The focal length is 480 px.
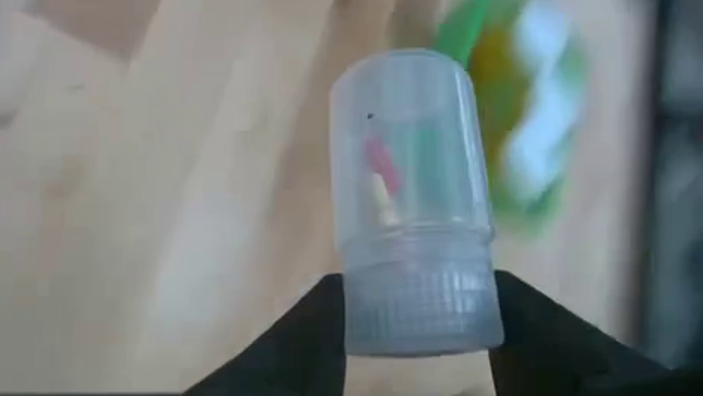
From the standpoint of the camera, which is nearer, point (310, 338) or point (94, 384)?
point (310, 338)

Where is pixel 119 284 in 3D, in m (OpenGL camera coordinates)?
(-0.101, -0.037, -0.206)

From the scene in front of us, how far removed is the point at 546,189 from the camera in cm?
31.5

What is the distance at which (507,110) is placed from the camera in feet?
0.959

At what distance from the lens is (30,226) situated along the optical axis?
191 mm

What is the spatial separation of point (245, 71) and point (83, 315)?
5.53 inches

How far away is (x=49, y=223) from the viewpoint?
19.5cm

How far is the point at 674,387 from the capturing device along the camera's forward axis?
0.167 ft

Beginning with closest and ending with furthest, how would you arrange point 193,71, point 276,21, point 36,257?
point 36,257 < point 193,71 < point 276,21

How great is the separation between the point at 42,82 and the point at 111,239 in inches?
2.82

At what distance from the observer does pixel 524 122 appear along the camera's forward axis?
289 millimetres

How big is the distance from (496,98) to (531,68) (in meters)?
0.028

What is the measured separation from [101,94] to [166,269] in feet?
0.274

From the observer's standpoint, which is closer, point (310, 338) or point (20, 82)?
point (310, 338)

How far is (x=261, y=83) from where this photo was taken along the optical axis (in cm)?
25.9

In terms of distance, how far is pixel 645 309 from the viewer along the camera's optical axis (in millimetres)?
458

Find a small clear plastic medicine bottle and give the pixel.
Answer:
[413, 208]

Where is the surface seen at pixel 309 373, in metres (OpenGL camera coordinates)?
(-0.007, -0.028, -0.075)
